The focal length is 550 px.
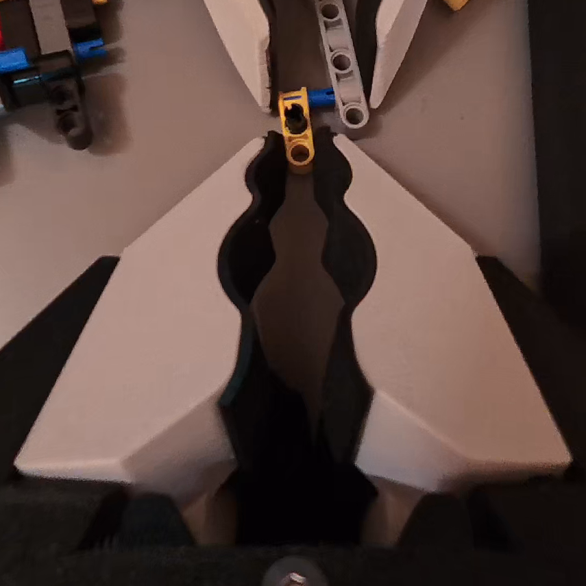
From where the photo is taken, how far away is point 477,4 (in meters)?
0.154

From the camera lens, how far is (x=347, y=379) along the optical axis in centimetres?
7.9

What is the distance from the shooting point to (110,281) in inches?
3.64

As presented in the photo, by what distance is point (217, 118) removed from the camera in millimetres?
148

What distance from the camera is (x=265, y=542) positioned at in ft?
0.461

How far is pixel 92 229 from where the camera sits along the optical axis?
0.144m

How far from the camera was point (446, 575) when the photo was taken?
0.056 m

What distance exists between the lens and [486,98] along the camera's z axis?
15.2 cm
